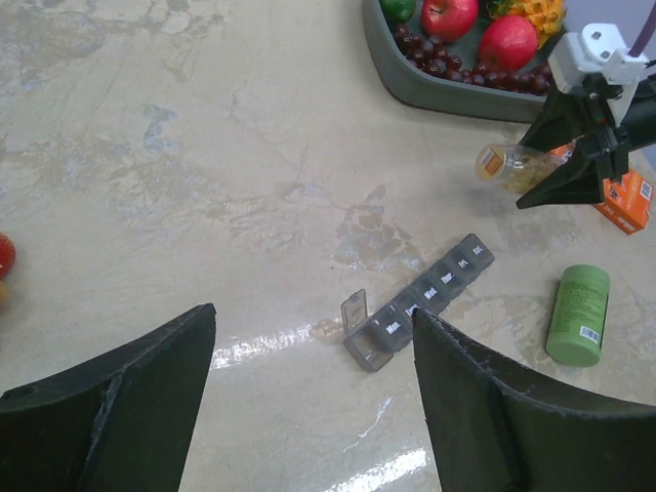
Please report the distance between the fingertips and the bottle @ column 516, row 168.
33 centimeters

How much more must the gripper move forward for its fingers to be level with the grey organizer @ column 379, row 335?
10 centimeters

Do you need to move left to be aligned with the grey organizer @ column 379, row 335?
no

